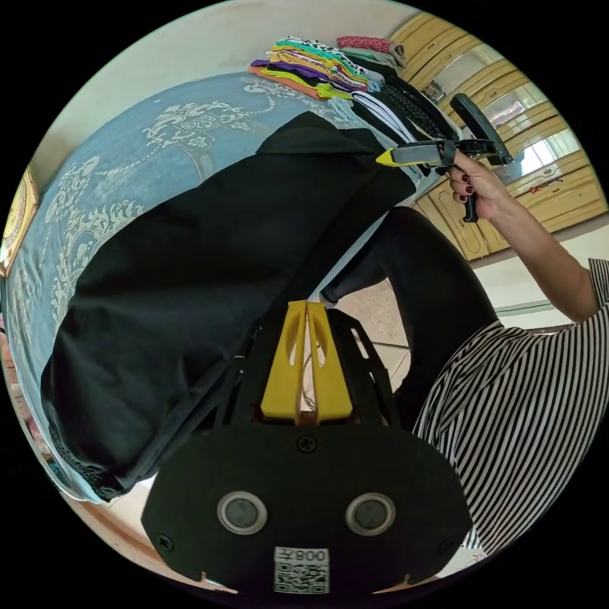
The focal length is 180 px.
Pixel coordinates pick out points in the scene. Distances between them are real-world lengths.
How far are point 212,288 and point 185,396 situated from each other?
118 millimetres

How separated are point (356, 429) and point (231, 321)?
160mm

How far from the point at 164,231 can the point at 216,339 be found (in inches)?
5.55

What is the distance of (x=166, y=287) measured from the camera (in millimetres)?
151

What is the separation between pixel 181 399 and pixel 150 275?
0.136 m

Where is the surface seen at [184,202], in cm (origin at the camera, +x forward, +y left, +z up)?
(17.1, 15.5, 13.6)

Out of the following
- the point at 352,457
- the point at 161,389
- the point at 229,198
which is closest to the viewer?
the point at 352,457

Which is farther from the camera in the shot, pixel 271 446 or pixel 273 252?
pixel 273 252

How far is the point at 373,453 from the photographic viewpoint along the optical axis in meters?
0.043

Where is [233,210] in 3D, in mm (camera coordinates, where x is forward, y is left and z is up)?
(188, 89, 121)

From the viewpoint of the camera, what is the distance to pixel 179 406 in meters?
0.142

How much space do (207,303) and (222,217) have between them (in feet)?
0.351

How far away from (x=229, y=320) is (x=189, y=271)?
69 mm

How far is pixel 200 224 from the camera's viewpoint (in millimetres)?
176

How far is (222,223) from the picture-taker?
0.185m

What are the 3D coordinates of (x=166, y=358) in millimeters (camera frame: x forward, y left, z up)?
(151, 150, -52)

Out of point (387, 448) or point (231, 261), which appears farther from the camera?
point (231, 261)

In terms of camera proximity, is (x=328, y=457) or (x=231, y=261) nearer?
(x=328, y=457)

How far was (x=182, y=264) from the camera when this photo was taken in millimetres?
162

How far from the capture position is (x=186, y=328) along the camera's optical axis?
0.531ft

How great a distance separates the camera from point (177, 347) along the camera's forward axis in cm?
15.8

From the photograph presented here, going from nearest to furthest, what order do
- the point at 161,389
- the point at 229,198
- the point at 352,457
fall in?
1. the point at 352,457
2. the point at 161,389
3. the point at 229,198

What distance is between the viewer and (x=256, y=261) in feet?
0.621
